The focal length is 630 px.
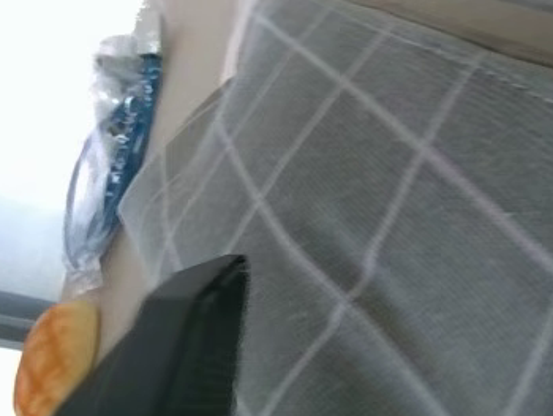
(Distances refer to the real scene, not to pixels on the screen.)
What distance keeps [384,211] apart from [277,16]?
0.106 m

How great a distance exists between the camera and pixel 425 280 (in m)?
0.104

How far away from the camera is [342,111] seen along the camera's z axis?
0.144 metres

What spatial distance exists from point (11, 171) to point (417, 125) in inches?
31.72

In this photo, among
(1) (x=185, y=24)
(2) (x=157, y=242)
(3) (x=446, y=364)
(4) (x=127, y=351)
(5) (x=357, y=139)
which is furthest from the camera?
(1) (x=185, y=24)

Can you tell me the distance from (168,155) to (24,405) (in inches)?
9.69

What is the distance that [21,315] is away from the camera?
79.6cm

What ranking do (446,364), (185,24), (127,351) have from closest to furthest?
(127,351) < (446,364) < (185,24)

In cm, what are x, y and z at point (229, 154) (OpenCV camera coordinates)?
(-1.3, -1.6, 19.2)

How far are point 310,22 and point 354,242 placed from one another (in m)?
0.082

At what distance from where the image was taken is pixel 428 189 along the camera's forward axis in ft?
0.358

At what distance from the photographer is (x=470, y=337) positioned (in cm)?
9.3

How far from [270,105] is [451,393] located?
0.107 meters

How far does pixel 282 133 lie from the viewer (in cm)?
16.6

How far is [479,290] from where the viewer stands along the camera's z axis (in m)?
0.093

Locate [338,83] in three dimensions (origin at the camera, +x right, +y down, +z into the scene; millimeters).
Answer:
(15, -30, 151)

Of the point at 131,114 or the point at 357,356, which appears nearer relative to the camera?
the point at 357,356

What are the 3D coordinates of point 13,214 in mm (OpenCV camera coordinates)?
(-332, 9, 830)

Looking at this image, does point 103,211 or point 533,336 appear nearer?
point 533,336

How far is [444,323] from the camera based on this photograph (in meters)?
0.099

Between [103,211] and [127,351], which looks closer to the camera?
[127,351]

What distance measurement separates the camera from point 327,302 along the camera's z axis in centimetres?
12.5
